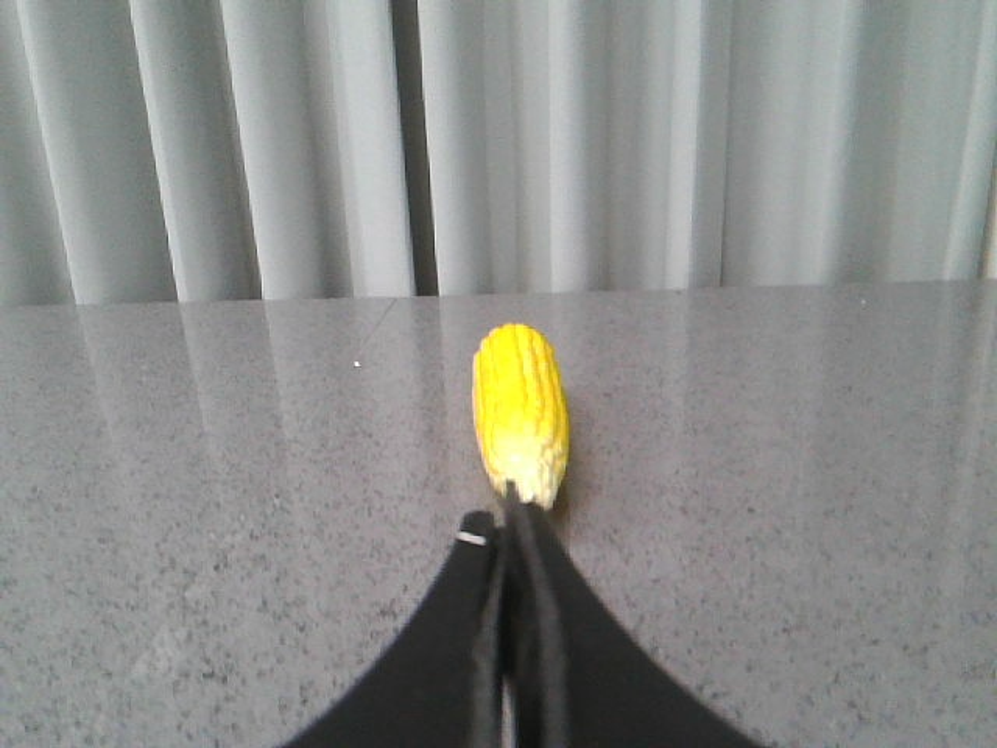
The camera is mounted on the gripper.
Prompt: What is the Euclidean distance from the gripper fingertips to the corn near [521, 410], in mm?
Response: 245 millimeters

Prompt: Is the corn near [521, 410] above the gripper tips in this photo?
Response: yes

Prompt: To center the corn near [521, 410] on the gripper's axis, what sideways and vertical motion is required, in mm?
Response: right by 8 millimeters, down by 80 millimeters

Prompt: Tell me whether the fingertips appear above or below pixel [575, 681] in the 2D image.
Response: above

